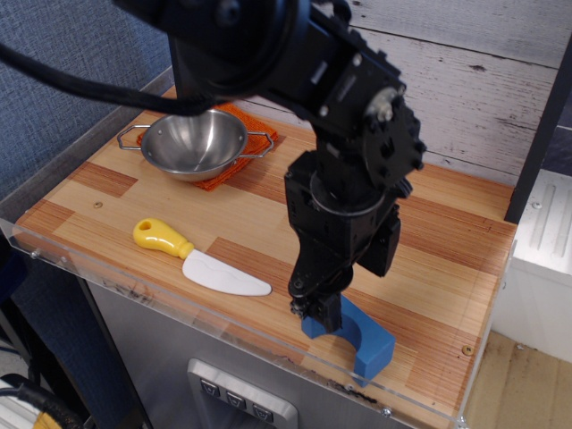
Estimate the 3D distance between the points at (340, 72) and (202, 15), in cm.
6.8
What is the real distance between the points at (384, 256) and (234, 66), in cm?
22.6
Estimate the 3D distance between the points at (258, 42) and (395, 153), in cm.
11.4
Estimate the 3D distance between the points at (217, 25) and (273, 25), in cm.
1.6
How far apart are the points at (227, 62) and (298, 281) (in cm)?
16.7
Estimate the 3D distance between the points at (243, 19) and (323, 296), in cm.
19.0
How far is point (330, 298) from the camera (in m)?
0.313
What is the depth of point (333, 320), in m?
0.332
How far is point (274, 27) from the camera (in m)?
0.159
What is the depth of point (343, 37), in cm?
19.3
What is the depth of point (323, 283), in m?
0.315
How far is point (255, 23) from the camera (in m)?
0.161
